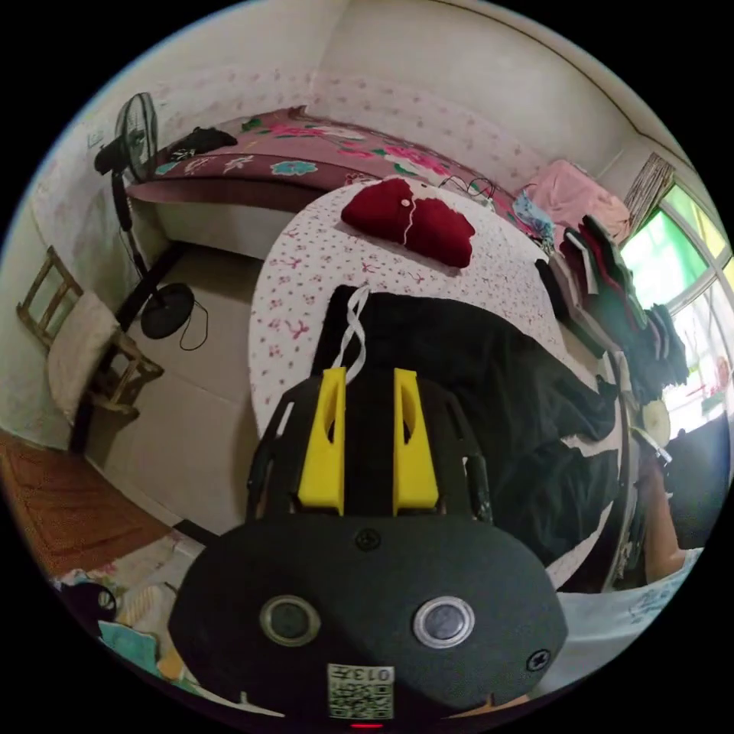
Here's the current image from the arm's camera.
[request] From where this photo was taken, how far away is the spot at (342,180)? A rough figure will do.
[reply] Relative to the camera, the spot at (342,180) sits at a depth of 22 inches.
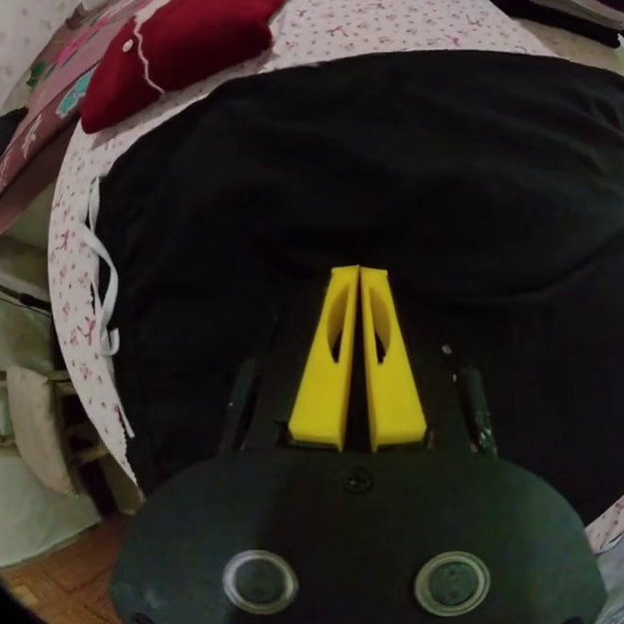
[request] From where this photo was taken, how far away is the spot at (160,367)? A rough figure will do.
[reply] Relative to the camera, the spot at (160,367) sits at a depth of 6 inches.
